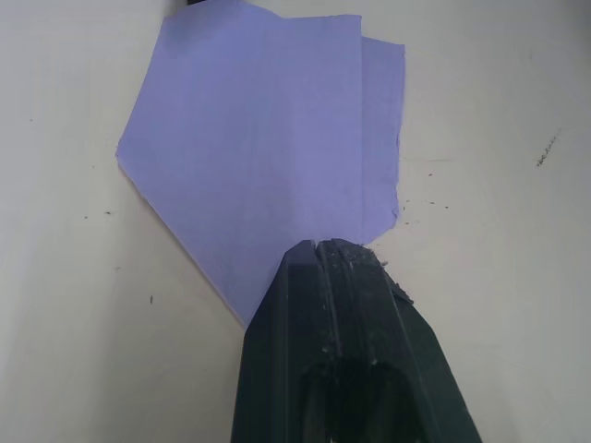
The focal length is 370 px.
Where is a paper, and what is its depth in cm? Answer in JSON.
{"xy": [241, 143], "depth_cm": 10.9}
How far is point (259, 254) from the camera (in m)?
0.095
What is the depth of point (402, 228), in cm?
10.9
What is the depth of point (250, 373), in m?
0.061
